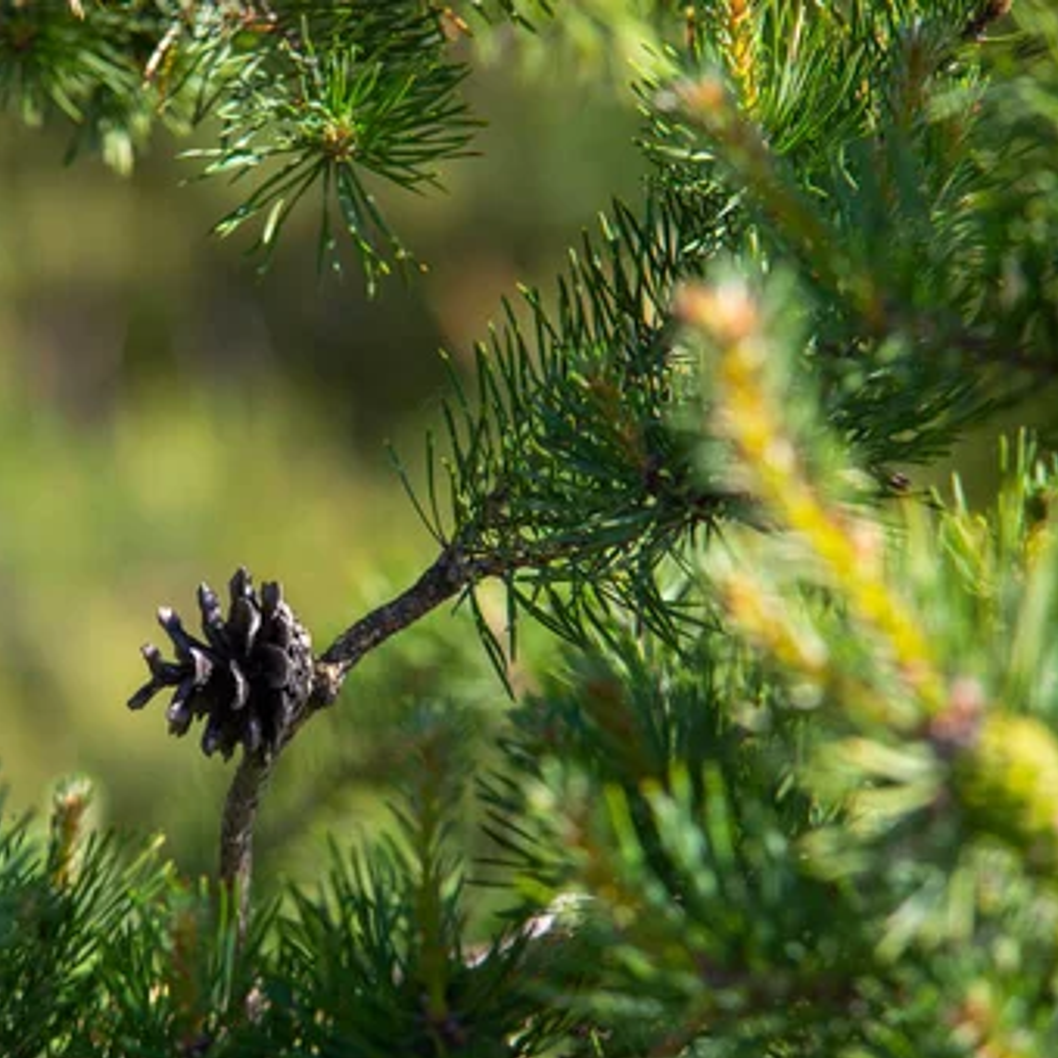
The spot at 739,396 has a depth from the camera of 17 inches.
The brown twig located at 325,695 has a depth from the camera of 23 inches.
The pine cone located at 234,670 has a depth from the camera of 22 inches.
